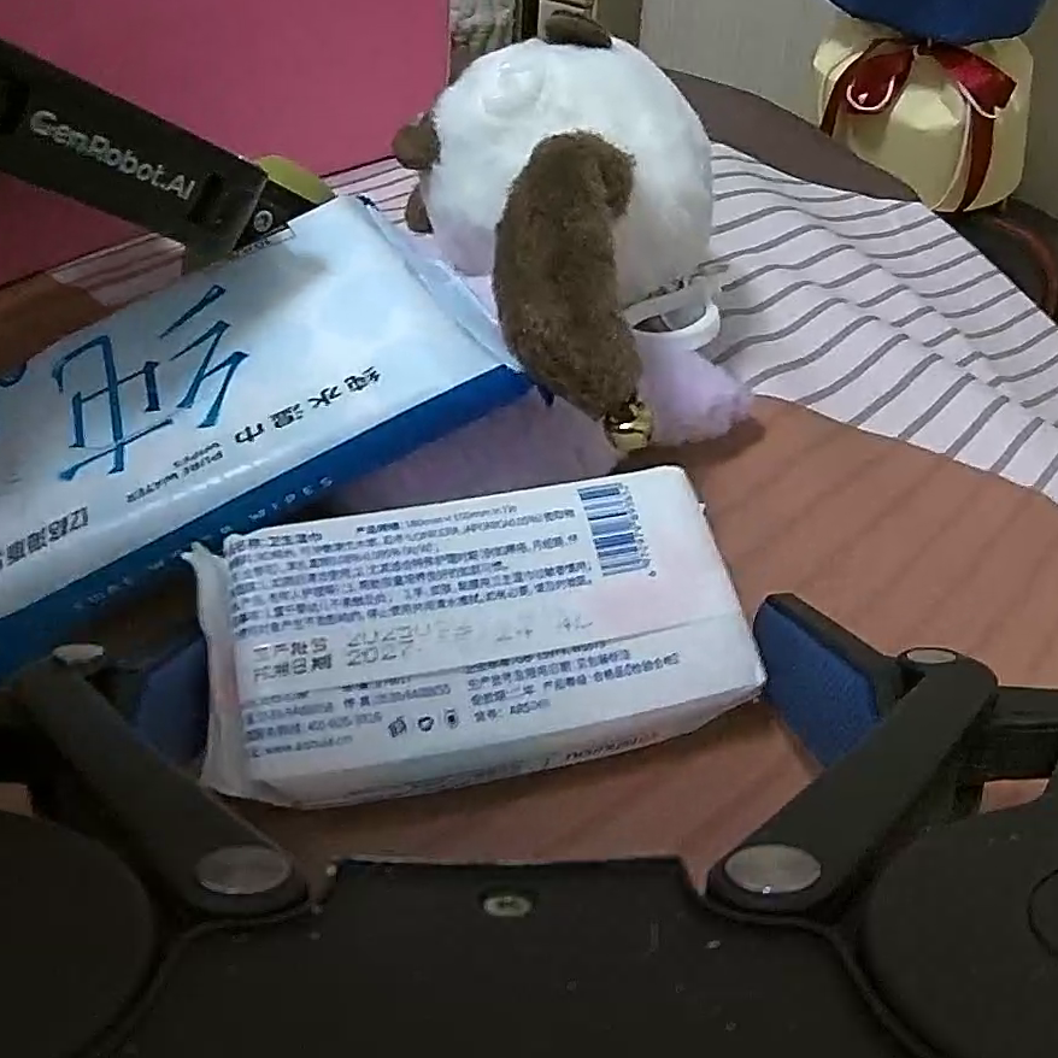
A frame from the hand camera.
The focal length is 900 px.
distance camera the wipes pack About 127 mm.
Tell me how far into the scene the plush dog sits, measured from the camera. About 161 mm.
What's the wipes pack's width? About 43 mm.
What's the as-the-crow-flies distance from the wipes pack located at x=482, y=642 to the plush dog located at x=566, y=184? About 83 mm.
